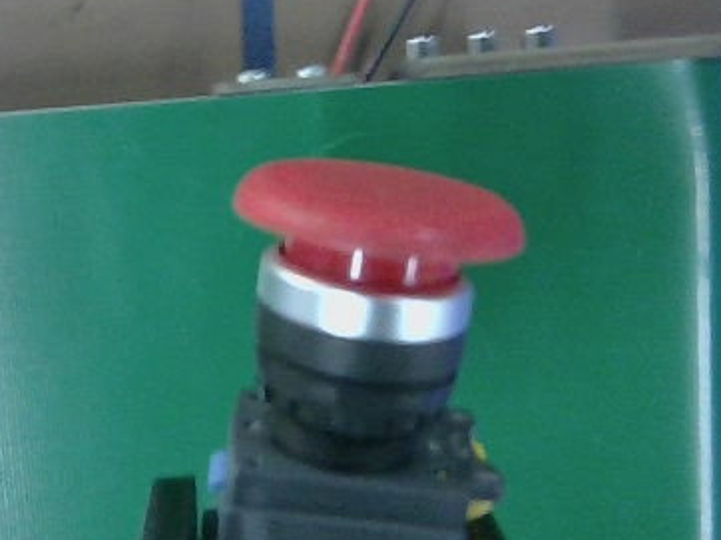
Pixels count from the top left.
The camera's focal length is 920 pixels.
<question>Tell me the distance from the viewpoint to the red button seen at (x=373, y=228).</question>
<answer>12.8 centimetres.</answer>
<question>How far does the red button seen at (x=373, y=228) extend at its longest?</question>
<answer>4.3 centimetres.</answer>
